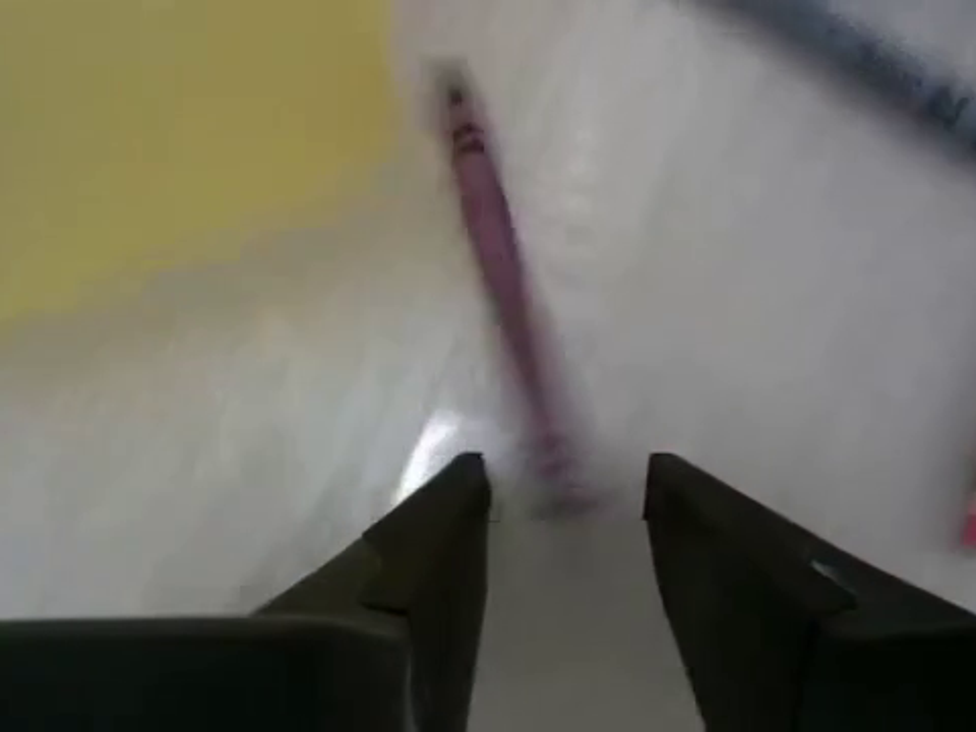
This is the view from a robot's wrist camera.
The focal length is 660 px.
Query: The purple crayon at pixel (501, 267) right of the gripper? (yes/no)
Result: no
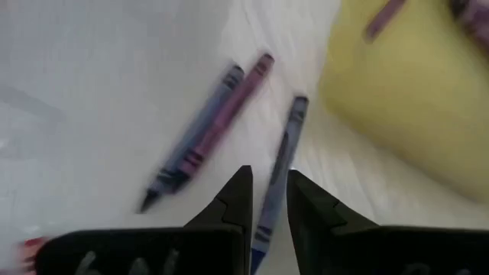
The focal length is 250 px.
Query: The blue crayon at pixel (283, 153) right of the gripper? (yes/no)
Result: yes
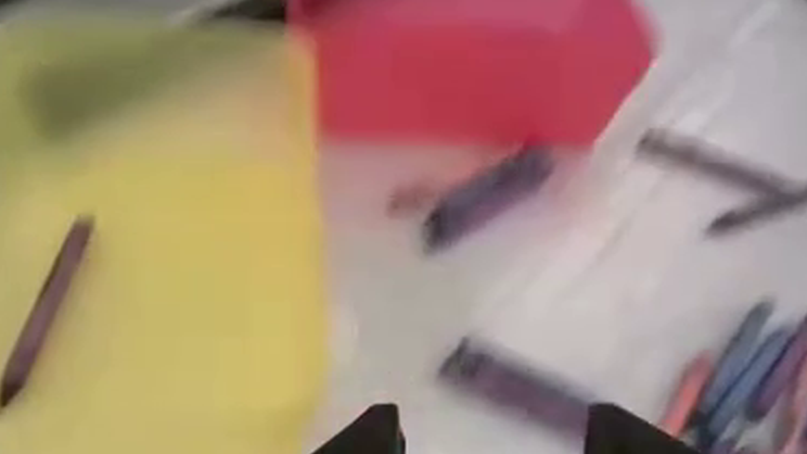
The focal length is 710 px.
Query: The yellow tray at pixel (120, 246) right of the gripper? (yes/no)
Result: no
